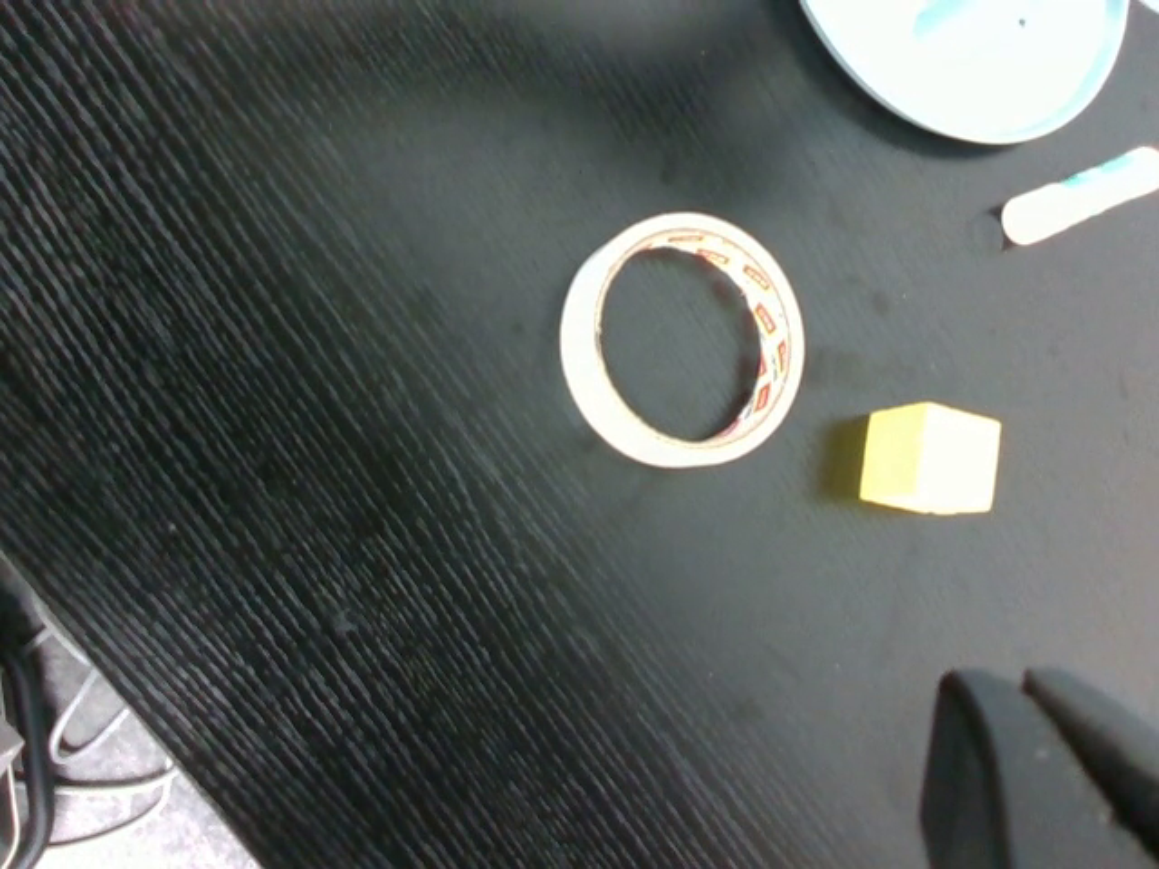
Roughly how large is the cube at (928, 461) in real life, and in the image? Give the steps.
Physical size ≈ 4.6 cm
Endpoints: (923, 514), (935, 404)
Apparent size = √((935 - 923)² + (514 - 404)²) = 111 px
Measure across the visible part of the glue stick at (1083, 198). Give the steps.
Physical size ≈ 2.2 cm
Endpoints: (1074, 174), (1091, 216)
Apparent size = √((1091 - 1074)² + (216 - 174)²) = 45 px
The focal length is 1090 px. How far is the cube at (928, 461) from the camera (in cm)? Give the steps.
Distance = focal length · physical size / apparent size = 1090 · 4.6 / 111 = 45.2 cm
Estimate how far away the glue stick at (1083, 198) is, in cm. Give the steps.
Distance = focal length · physical size / apparent size = 1090 · 2.2 / 45 = 53.3 cm
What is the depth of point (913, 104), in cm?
50.4
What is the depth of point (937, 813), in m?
0.11
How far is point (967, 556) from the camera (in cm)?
50.3
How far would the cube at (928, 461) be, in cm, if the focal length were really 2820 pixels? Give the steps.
Distance = focal length · physical size / apparent size = 2820 · 4.6 / 111 = 116.9 cm
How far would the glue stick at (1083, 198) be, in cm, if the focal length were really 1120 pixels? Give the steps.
Distance = focal length · physical size / apparent size = 1120 · 2.2 / 45 = 54.8 cm
